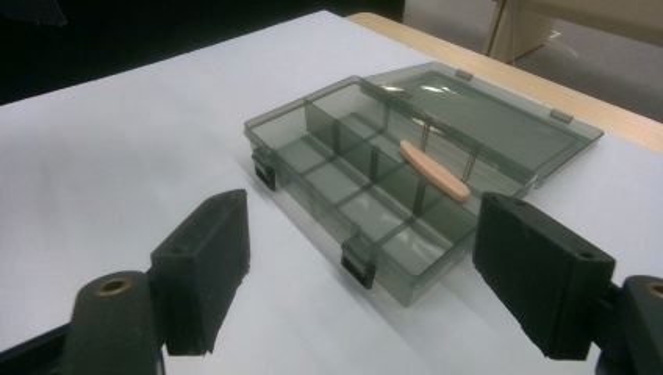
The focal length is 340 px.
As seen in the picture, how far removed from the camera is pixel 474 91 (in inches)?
15.09

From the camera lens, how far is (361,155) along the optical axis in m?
0.286

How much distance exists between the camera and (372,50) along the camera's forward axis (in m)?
0.478

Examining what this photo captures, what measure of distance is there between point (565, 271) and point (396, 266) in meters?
0.131

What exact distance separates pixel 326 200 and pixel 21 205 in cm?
26.8

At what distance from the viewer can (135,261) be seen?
9.68 inches

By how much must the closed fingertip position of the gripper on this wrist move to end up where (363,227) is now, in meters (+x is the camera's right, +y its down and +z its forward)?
(0.016, 0.024, 0.148)

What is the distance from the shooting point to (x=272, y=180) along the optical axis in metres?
0.279

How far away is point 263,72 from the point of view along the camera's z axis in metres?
0.441

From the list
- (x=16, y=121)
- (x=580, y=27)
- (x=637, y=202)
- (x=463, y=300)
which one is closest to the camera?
(x=463, y=300)

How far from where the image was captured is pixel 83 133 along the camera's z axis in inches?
14.09

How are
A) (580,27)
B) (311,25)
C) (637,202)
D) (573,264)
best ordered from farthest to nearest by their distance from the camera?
(580,27) > (311,25) > (637,202) > (573,264)

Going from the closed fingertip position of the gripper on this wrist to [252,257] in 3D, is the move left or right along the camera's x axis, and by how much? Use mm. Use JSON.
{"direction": "left", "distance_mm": 65}

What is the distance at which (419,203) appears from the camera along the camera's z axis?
253 mm

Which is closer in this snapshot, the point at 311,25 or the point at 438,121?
the point at 438,121

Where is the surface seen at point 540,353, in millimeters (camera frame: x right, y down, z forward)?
(121, 96, 195)

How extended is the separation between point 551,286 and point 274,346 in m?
0.172

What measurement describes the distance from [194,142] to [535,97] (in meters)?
0.397

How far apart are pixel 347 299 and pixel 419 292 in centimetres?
4.7

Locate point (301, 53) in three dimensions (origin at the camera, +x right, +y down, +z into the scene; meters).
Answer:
(-0.042, -0.187, 0.476)

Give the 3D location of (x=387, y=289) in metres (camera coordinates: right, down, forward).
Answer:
(0.036, 0.066, 0.218)

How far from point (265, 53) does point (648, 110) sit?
5.538ft

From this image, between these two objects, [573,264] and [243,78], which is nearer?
[573,264]

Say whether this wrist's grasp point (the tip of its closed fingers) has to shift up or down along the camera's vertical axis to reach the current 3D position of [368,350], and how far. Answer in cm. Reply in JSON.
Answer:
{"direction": "down", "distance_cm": 8.9}

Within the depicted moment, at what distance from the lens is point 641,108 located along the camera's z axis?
4.613 feet

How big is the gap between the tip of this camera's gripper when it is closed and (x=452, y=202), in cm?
13.1
